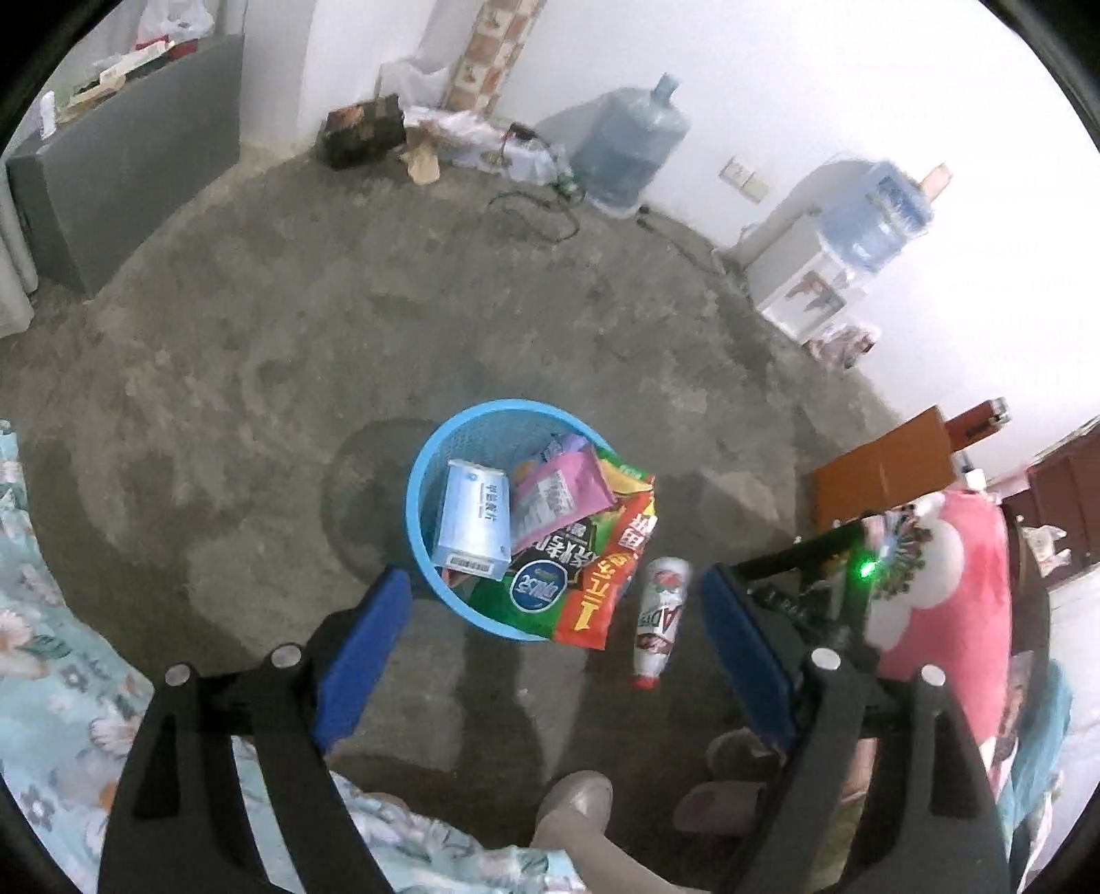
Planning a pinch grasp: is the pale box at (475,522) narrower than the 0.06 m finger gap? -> No
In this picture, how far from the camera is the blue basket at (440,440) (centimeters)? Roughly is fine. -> 42 cm
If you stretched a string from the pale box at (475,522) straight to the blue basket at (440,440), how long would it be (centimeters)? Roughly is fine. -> 9 cm
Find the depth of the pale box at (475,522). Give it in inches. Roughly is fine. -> 16 in
